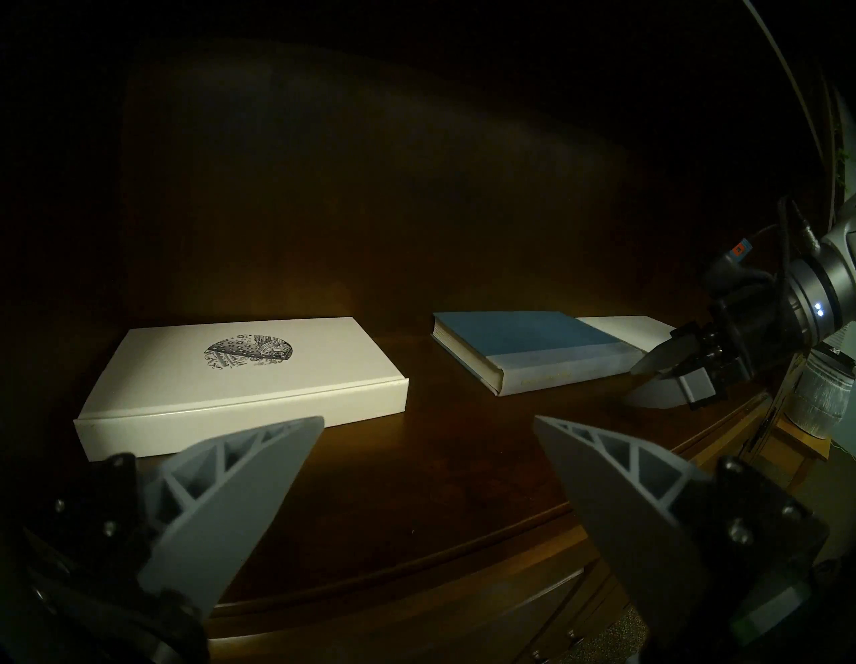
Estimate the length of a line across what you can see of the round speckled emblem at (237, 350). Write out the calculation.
True span ≈ 7.4 cm
Opposite edges: (204, 354), (291, 346)
Span in pixels = √((291 − 204)² + (354 − 346)²) = 87 px
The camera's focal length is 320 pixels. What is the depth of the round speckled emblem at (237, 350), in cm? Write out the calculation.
Distance = focal length × true span ÷ span in pixels = 320 × 7.4 ÷ 87 = 27.2 cm
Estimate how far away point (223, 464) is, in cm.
7.3
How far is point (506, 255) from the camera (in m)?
0.457
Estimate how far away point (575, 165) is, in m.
0.445
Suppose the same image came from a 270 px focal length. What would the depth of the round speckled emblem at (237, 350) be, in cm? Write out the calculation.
Distance = focal length × true span ÷ span in pixels = 270 × 7.4 ÷ 87 = 23.0 cm
